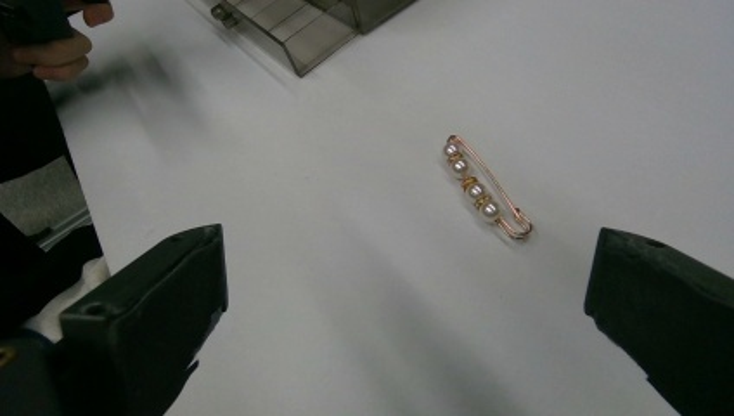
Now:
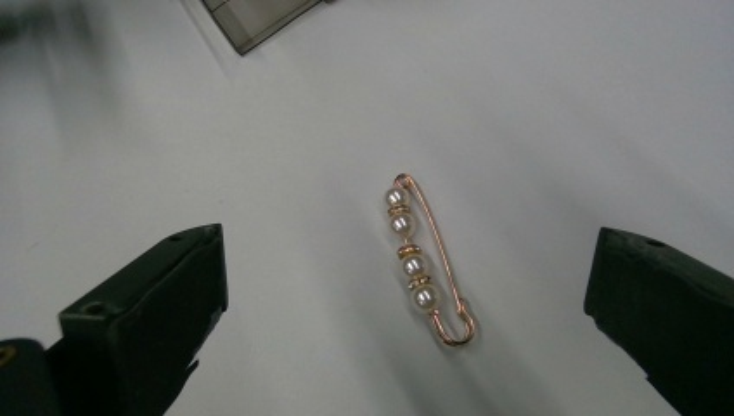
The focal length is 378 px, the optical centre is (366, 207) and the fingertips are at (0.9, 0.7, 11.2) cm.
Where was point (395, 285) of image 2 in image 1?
[463, 208]
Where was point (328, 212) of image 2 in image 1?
[398, 169]
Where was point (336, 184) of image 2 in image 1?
[401, 150]
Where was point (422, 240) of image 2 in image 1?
[478, 176]
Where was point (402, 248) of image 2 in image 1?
[465, 180]
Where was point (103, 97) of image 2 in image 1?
[189, 118]
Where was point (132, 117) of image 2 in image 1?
[217, 129]
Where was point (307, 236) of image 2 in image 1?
[384, 188]
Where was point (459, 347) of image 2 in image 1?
[522, 241]
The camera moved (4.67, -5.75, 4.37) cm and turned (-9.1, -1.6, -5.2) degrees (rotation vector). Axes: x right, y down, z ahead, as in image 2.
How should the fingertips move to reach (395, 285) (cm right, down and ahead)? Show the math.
Same point in image 1: (463, 208)
Lens distortion: small
Without the rotation = (463, 208) rotated by (9.1, 1.6, 5.2) degrees = (478, 157)
Parallax in y = 157 - 285 = -128 px
Pixels from centre = 157 - 207 = -50 px
Depth = (focal length * move down - pixels from centre * move ahead) / parallax = (378 * (-5.75) - (-50) * 4.37) / (-128) = (-2173.5 - (-218.5)) / (-128) = -1955 / (-128) = 15.3 cm
Right of the camera = (x - centre x) * depth / focal length = (395 - 366) * 15.3 / 378 = 1.2 cm
Down from the camera = (y - centre y) * depth / focal length = (285 - 207) * 15.3 / 378 = 3.2 cm
From the fingertips = (right, down, depth) - fingertips = (1.2, 3.2, 15.3) - (0.9, 0.7, 11.2) = (0.3, 2.5, 4.1) cm
Would closing now pinch that exact spot? no
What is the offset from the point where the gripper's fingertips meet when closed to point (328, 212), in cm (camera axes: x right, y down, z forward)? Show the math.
Same point in image 1: (398, 169)
Lens distortion: small
Without the rotation = (398, 169) rotated by (9.1, 1.6, 5.2) degrees = (416, 110)
Parallax in y = 110 - 212 = -102 px
Pixels from centre = 110 - 207 = -97 px
Depth = (focal length * move down - pixels from centre * move ahead) / parallax = (378 * (-5.75) - (-97) * 4.37) / (-102) = (-2173.5 - (-423.89)) / (-102) = -1749.61 / (-102) = 17.2 cm
Right of the camera = (x - centre x) * depth / focal length = (328 - 366) * 17.2 / 378 = -1.7 cm
Down from the camera = (y - centre y) * depth / focal length = (212 - 207) * 17.2 / 378 = 0.2 cm
From the fingertips = (right, down, depth) - fingertips = (-1.7, 0.2, 17.2) - (0.9, 0.7, 11.2) = (-2.6, -0.5, 6.0) cm
Would closing now pinch that exact spot? no
